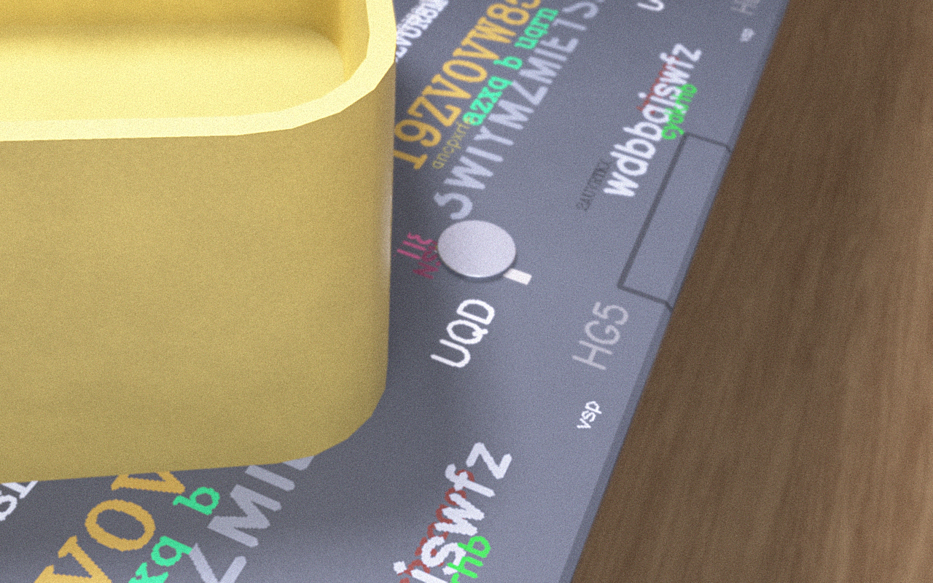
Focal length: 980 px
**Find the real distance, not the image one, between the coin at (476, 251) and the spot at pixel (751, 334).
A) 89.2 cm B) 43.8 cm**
A

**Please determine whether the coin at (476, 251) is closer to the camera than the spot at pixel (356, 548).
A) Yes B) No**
B

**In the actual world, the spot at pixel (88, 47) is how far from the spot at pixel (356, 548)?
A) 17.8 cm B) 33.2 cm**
A

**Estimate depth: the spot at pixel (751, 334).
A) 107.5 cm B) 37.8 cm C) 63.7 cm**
A

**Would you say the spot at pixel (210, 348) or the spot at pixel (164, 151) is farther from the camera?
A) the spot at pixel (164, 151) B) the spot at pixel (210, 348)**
B

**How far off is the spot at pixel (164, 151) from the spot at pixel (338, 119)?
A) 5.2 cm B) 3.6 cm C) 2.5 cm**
C

